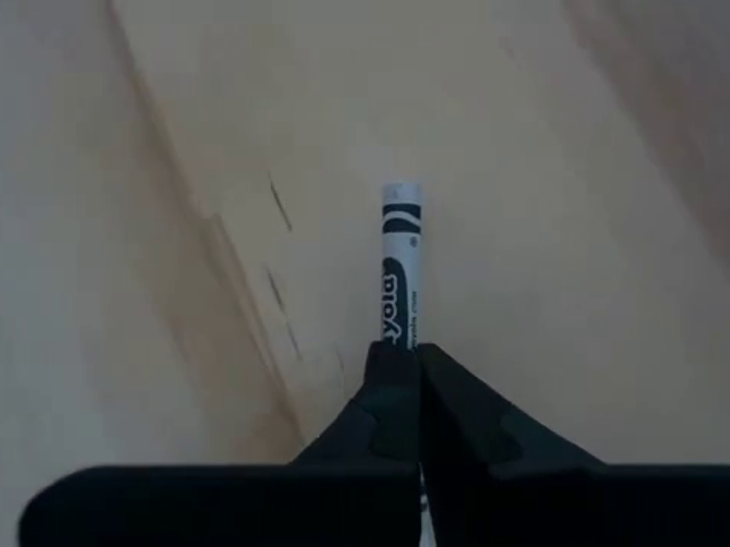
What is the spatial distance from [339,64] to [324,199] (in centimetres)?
3.9

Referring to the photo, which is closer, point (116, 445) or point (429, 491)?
point (429, 491)

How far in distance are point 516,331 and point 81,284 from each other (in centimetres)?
11.6

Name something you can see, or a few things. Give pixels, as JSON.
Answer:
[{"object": "pale grey crayon", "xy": [402, 268]}]

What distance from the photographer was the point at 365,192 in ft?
0.428

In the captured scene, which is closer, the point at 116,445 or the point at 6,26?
the point at 116,445

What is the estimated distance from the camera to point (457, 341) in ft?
0.399

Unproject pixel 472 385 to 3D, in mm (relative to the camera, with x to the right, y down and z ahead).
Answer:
(18, 19, 82)

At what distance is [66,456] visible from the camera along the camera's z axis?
5.05 inches

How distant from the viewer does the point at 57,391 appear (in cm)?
13.1

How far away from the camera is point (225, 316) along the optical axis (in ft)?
0.425

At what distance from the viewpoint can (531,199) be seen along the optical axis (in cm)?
12.5

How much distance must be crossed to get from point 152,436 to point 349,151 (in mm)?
90

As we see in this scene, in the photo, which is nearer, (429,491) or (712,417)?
(429,491)

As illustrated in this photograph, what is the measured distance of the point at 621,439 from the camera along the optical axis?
0.114 metres

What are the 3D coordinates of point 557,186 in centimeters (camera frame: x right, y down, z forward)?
(4.9, -2.2, 12.5)

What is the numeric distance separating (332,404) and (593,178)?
8.7 cm

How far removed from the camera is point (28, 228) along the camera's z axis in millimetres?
140
